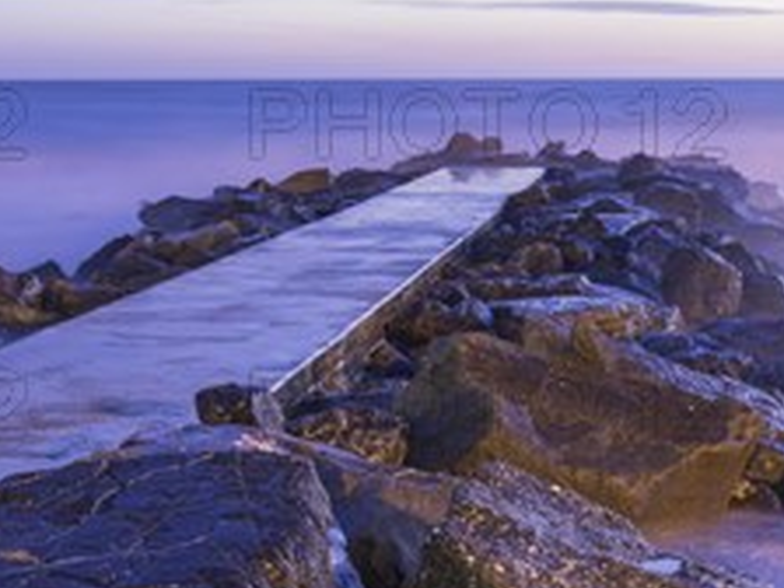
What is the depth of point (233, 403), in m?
5.406
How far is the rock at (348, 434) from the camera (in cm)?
590.2
